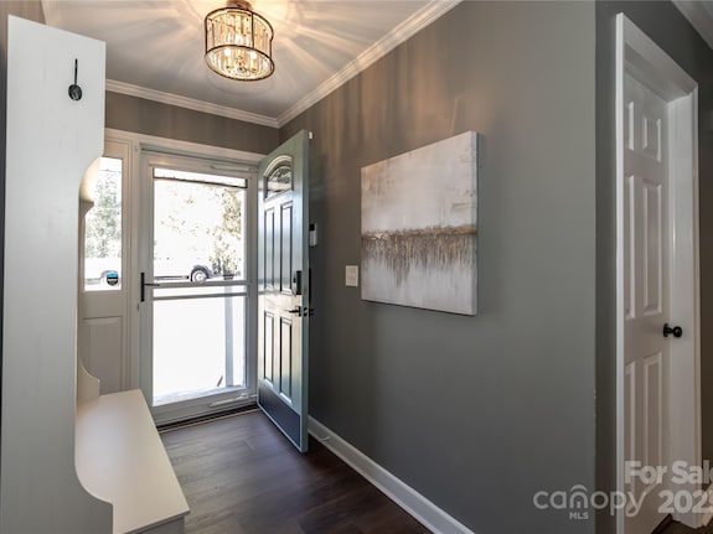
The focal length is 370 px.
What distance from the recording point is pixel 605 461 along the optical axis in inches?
53.6

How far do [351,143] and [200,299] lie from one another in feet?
6.14

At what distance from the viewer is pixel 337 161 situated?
104 inches

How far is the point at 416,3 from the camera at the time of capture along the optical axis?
1.86 metres

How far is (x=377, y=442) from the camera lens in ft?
7.41

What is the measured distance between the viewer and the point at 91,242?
2713mm

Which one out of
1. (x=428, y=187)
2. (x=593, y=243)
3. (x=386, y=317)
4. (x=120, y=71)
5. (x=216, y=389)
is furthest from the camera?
(x=216, y=389)

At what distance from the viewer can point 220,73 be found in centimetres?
188

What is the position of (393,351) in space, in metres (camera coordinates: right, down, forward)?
(0.21, 0.48, 2.14)

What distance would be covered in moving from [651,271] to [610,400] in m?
0.73

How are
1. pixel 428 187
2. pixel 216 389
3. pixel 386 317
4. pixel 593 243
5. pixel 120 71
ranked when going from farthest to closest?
pixel 216 389
pixel 120 71
pixel 386 317
pixel 428 187
pixel 593 243

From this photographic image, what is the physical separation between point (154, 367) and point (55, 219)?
2.47 metres

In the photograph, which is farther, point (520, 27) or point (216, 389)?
point (216, 389)

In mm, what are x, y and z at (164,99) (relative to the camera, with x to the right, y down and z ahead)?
(-1535, -1337, 2972)

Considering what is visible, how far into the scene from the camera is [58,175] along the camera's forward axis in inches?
36.5

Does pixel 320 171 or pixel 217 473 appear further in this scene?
pixel 320 171

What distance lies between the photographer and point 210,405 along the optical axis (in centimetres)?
321

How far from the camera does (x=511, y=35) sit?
1.55 metres

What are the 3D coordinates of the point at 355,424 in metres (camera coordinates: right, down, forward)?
(-0.01, 1.04, 2.46)

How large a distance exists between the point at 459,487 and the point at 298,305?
142 centimetres

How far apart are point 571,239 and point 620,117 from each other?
0.49m

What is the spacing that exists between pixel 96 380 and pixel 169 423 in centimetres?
117
